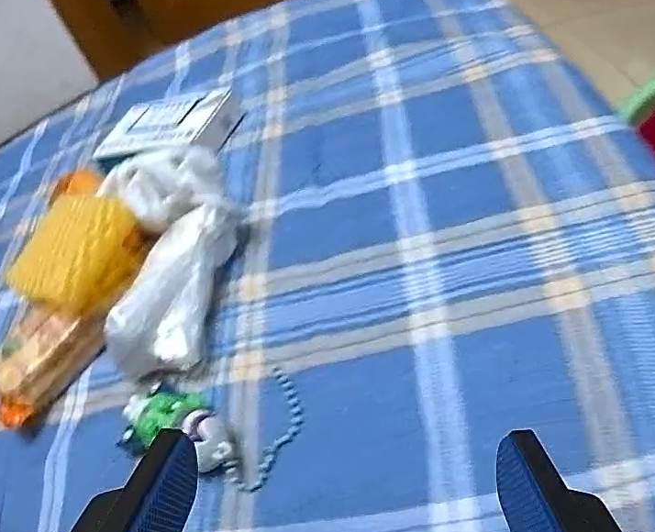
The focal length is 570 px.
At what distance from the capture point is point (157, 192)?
0.235 m

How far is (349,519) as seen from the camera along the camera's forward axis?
152 millimetres

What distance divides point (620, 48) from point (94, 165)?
1.309 metres

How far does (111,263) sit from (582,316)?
0.181m

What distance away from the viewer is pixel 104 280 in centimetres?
22.5

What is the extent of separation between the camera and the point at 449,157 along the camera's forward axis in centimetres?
24.3

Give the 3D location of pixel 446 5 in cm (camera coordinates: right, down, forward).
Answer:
(7.8, -17.7, 34.8)

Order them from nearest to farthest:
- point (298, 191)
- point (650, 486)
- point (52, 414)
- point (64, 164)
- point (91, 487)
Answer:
1. point (650, 486)
2. point (91, 487)
3. point (52, 414)
4. point (298, 191)
5. point (64, 164)

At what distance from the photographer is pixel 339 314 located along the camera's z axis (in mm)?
204

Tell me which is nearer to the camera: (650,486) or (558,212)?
(650,486)

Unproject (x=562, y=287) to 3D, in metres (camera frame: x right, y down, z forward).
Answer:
(0.079, 0.007, 0.179)

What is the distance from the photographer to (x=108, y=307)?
0.230 meters

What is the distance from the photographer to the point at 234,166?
29.6cm

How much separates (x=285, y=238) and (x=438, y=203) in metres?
0.066

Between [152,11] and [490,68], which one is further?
[152,11]

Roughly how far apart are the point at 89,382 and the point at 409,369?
138 millimetres

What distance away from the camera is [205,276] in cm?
22.0

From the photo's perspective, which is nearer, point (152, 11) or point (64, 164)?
point (64, 164)

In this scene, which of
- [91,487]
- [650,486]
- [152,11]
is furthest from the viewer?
[152,11]

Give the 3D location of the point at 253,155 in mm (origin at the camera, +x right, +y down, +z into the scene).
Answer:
(-39, -59, 297)

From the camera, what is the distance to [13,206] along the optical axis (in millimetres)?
379

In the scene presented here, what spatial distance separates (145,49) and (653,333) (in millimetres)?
2328

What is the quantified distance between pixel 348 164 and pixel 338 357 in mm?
106
